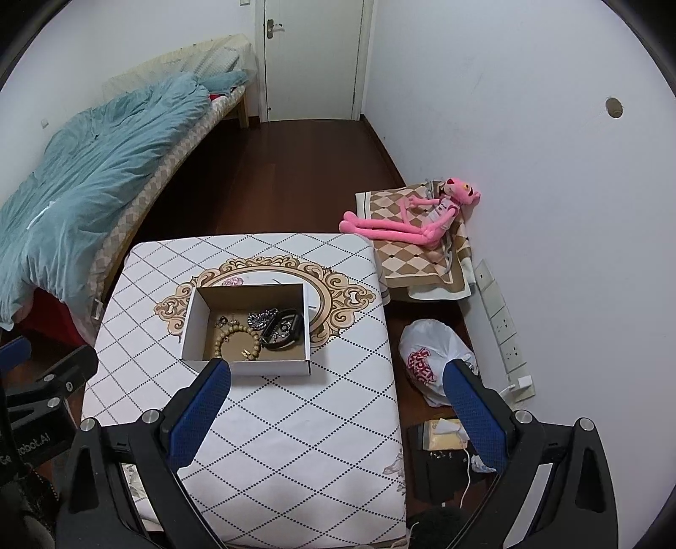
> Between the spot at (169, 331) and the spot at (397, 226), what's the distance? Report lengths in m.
It's about 0.766 metres.
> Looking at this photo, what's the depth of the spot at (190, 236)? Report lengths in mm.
1131 millimetres, roughly.
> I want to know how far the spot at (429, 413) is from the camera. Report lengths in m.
Looks like 0.735 metres.
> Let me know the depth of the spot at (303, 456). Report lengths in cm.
Around 30.2 centimetres.
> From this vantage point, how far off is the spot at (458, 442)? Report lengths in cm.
60.9 centimetres or so.
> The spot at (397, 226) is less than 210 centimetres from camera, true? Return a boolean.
True
